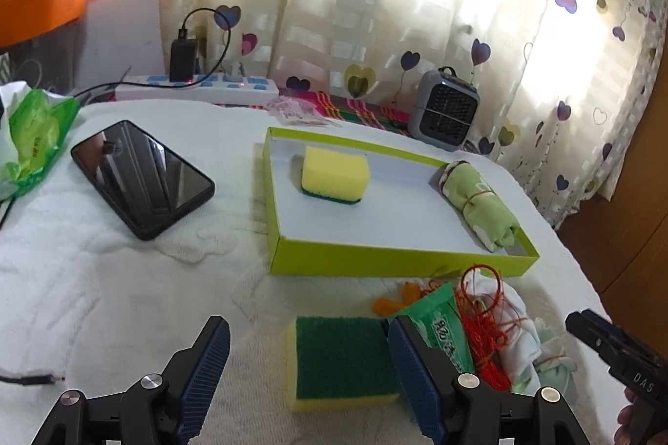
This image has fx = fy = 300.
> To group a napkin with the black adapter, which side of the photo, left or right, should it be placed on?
Left
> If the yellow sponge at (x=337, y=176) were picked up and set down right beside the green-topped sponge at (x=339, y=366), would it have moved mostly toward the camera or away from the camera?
Toward the camera
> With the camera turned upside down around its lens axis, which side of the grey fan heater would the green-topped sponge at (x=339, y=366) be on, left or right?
Right
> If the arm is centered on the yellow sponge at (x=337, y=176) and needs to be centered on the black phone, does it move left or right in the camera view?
Left
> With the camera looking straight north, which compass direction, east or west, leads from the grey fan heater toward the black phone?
West
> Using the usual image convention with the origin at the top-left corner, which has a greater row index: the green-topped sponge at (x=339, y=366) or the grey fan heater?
The green-topped sponge
